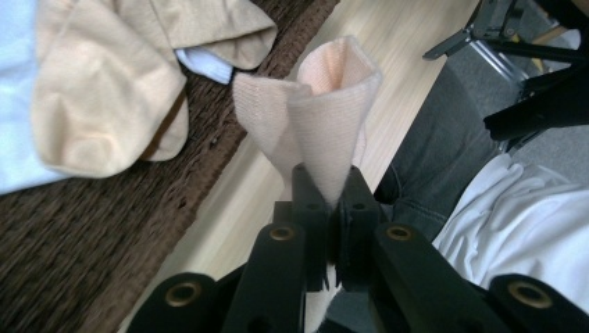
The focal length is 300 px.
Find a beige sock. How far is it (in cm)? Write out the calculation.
Location: (109, 86)
Endpoints: (52, 165), (137, 35)
Span in the image = √((137 − 52)² + (165 − 35)²) = 155 px
True span ≈ 10.4 cm
Distance from the camera = focal length × true span / span in the image = 300 × 10.4 / 155 = 20.1 cm
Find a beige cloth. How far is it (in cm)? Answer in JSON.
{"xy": [109, 110], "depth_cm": 21.1}
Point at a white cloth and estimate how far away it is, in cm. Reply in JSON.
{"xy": [516, 231], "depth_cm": 36.3}
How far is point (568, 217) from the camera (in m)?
0.356
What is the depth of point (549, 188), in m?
0.405
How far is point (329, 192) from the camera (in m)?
0.093
